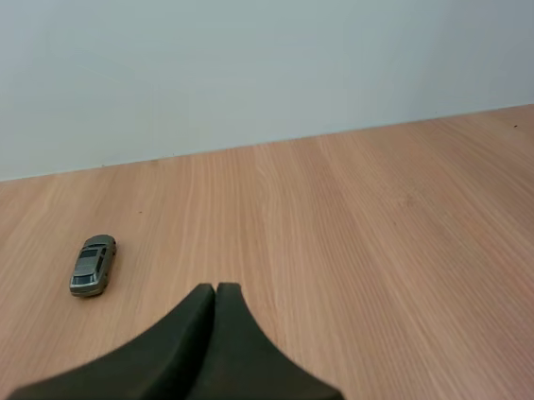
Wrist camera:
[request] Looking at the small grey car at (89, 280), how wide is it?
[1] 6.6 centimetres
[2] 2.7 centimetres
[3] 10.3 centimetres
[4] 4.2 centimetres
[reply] [2] 2.7 centimetres
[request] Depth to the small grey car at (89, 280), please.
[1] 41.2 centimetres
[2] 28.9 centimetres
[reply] [2] 28.9 centimetres
